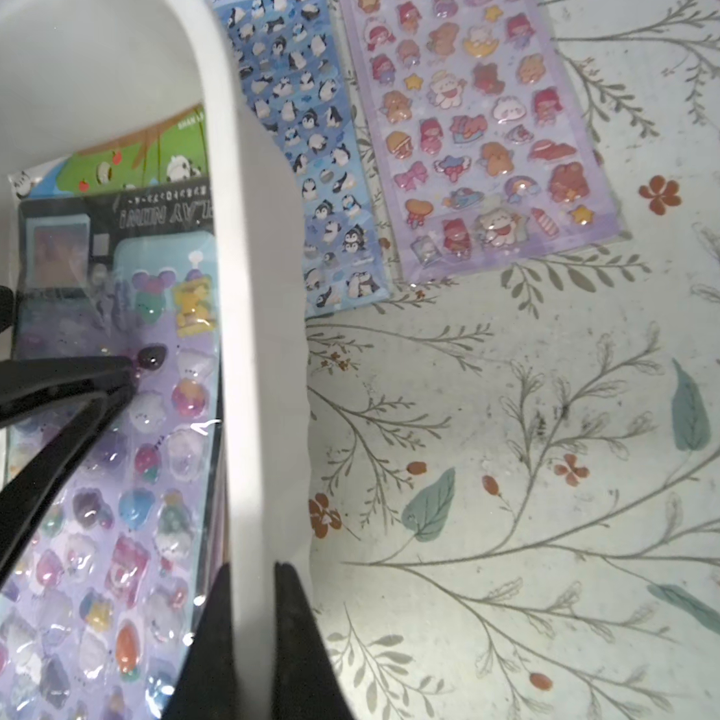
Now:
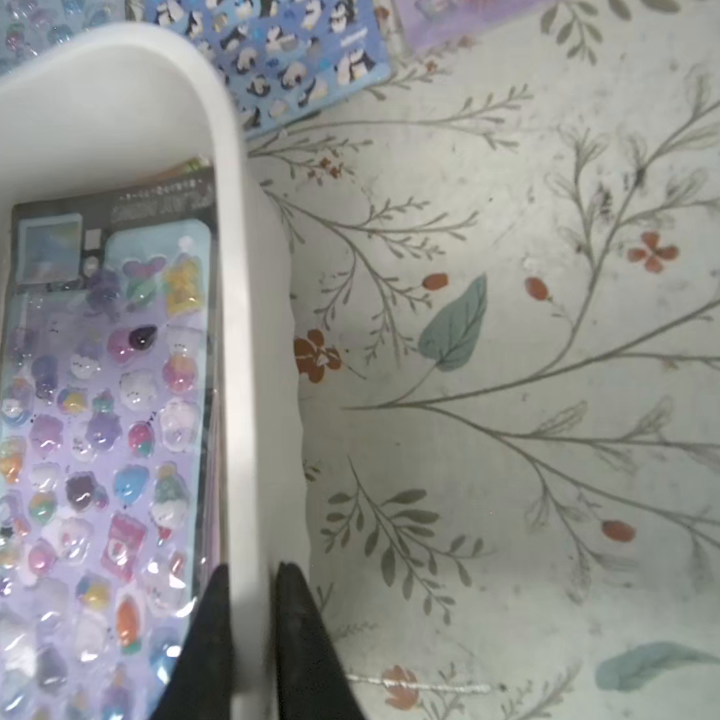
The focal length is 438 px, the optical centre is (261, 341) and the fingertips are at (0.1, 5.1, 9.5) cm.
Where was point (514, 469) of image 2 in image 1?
[469, 626]
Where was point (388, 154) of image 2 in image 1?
[385, 358]
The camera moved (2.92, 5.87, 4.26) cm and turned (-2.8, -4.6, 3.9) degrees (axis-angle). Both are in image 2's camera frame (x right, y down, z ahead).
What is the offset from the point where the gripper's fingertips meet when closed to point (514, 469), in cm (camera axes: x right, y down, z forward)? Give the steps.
In image 1: (469, 626)
Lens distortion: small, but non-square pixels can throw off triangulation
Depth by eye ≈ 13.9 cm
Right of the camera ≈ 8.1 cm
Down from the camera ≈ 3.8 cm
From the fingertips = (right, down, depth) − fingertips = (8.1, 3.8, 13.9) − (0.1, 5.1, 9.5) = (8.0, -1.3, 4.4) cm
Between the fingers? no
